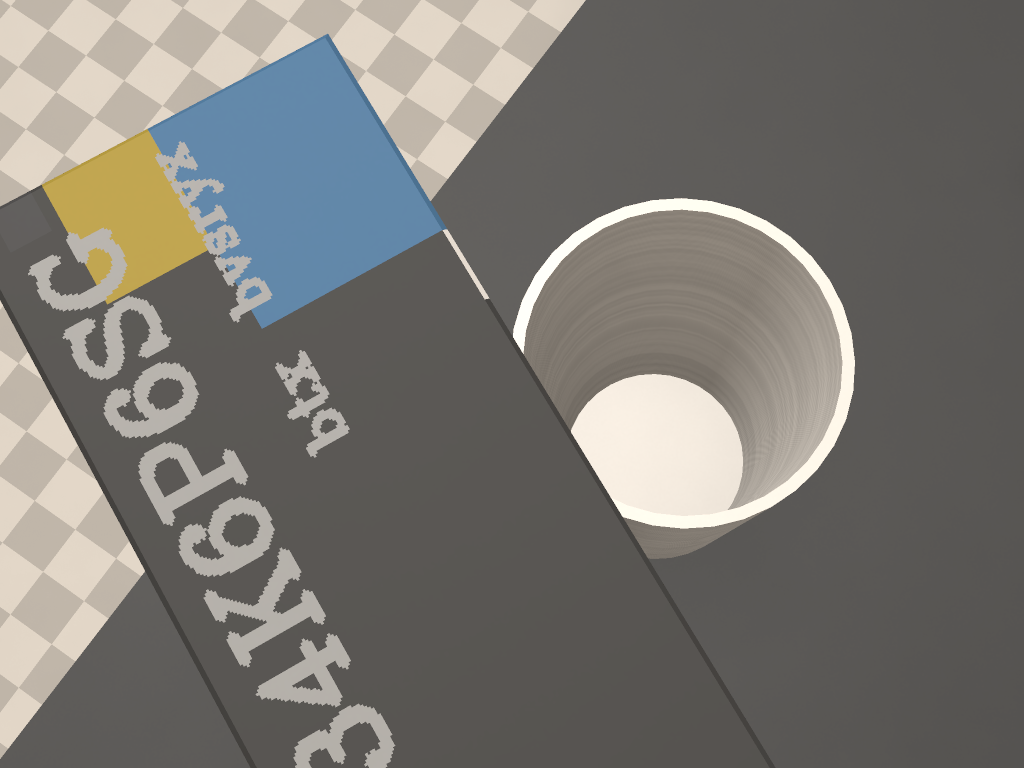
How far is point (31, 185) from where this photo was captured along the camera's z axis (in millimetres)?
1212

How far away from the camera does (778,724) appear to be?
0.54 m

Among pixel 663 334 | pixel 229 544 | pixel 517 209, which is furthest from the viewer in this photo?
pixel 517 209

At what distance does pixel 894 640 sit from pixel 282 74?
326mm

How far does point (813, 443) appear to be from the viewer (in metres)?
0.46

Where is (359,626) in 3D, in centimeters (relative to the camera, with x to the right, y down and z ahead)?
(-2.1, 3.3, 25.6)

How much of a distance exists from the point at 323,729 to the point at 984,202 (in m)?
0.38

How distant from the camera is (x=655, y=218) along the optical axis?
47.0 centimetres

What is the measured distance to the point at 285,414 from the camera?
0.867 feet

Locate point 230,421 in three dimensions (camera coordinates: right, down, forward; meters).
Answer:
(-0.039, 0.005, 0.264)

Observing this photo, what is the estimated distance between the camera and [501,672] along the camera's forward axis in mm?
254

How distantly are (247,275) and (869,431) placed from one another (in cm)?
32.7

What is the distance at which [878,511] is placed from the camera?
55.6cm

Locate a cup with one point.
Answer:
[690,364]

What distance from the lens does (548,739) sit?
252 millimetres

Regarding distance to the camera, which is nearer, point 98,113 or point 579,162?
point 579,162

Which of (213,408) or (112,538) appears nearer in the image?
(213,408)

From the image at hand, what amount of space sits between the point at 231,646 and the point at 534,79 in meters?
0.36
